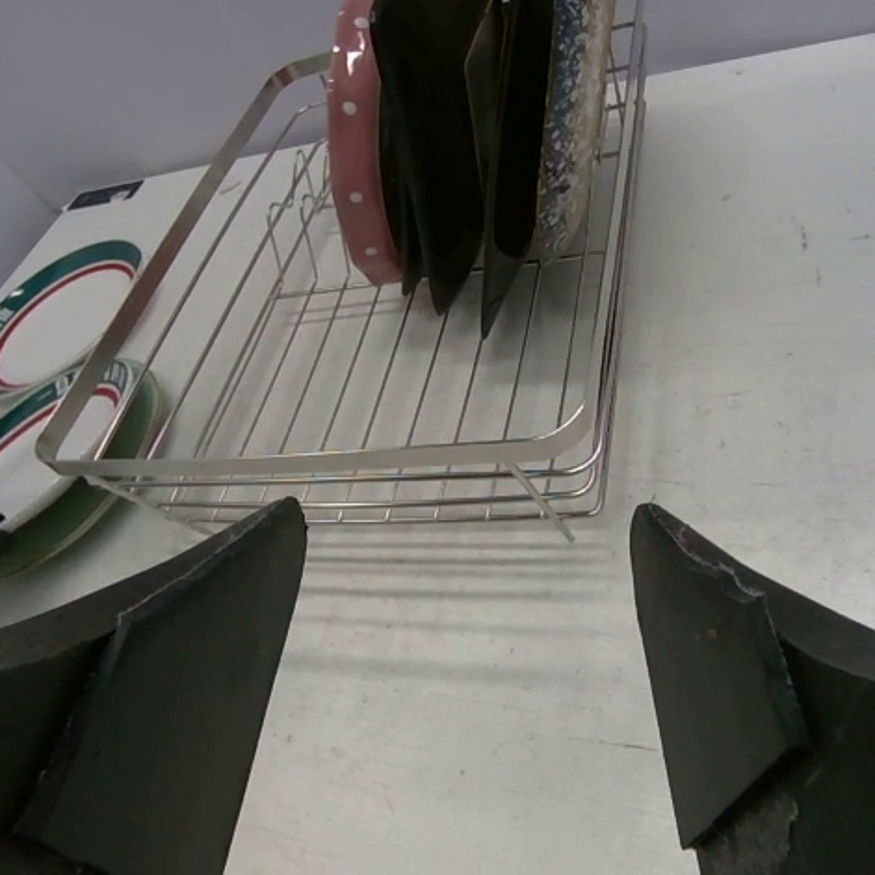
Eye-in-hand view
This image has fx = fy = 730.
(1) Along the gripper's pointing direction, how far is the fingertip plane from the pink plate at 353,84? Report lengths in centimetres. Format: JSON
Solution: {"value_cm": 31.3}
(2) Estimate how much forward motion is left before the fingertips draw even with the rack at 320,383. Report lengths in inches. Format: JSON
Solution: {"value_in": 10.9}
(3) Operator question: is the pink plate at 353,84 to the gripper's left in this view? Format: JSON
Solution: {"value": true}
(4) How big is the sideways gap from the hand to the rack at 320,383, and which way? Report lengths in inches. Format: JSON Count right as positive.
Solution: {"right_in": -4.8}
